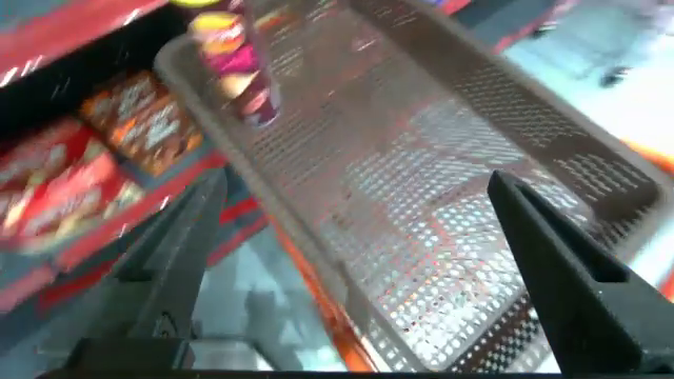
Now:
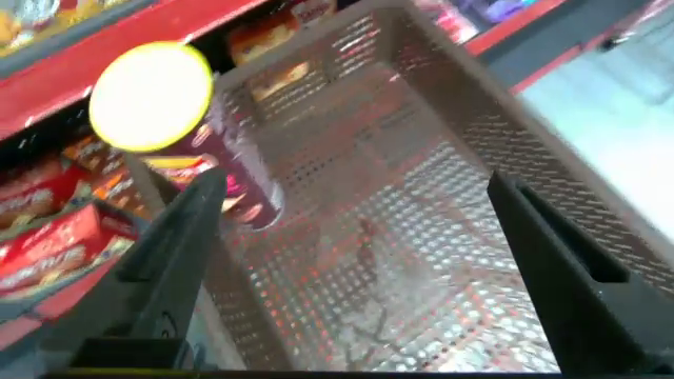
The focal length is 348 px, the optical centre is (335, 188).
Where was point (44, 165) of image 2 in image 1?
[60, 125]
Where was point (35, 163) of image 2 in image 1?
[52, 122]
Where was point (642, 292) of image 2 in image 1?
on the gripper
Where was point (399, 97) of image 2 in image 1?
[363, 38]
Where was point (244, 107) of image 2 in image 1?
hidden
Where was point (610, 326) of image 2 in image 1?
on the gripper
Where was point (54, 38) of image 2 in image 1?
out of view
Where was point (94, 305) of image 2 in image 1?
on the gripper
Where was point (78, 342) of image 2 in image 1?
on the gripper
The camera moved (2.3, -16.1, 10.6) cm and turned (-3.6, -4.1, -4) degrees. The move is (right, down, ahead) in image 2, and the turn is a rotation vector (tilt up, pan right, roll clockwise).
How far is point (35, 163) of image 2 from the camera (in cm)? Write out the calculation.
In image 1: (52, 122)
Lens distortion: small
Without the rotation = (52, 122) rotated by (3.6, 4.1, 4) degrees = (93, 85)
Parallax in y = 85 - 163 = -78 px
Pixels from centre = 85 - 188 = -103 px
Depth = (focal length * move down - pixels from centre * move ahead) / parallax = (348 * (-16.1) - (-103) * 10.6) / (-78) = (-5602.8 - (-1091.8)) / (-78) = -4511 / (-78) = 57.8 cm
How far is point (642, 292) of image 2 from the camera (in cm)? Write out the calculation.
In image 1: it moves with the camera, so can't triangulate
Depth ~ 7.4 cm
